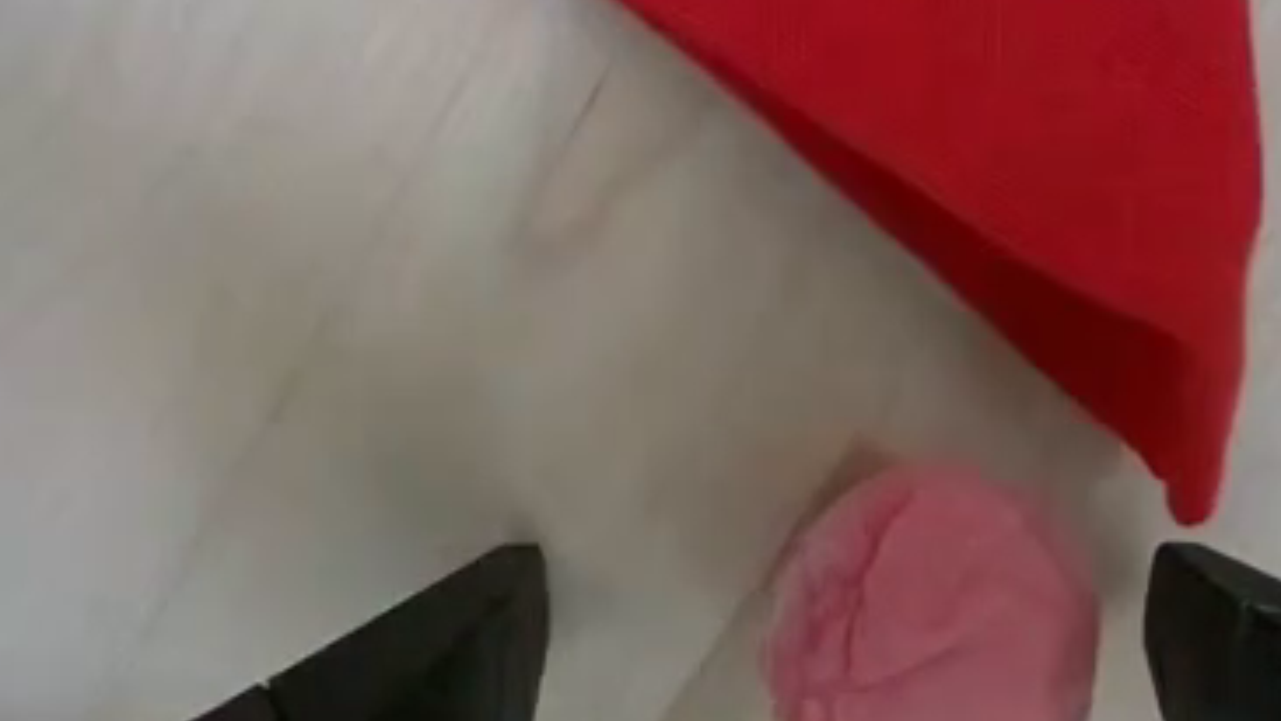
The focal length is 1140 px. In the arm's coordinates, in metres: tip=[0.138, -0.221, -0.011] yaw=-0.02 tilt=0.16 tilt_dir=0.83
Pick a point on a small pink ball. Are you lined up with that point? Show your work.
Small pink ball: pixel (929, 635)
Where the gripper would land: (815, 591)
Offset right in the picture ≈ 0.006 m
Offset up in the picture ≈ 0.003 m
Picture right, in the arm's axes = (cos(yaw), sin(yaw)) = (cos(-0.02), sin(-0.02)) = (1.000, -0.020)
Picture up, in the arm's axes = (-sin(yaw), cos(yaw)) = (0.020, 1.000)
Move = offset right · picture right + offset up · picture up = 0.006 · (1.000, -0.020) + 0.003 · (0.020, 1.000) = (0.006, 0.003) m
Target = tip + move = (0.138, -0.221) + (0.006, 0.003) = (0.144, -0.218) m
Length of the move = √(0.006² + 0.003²) = 0.007 m
Lined up (within 0.02 m)? 0.007 < 0.02, so yes
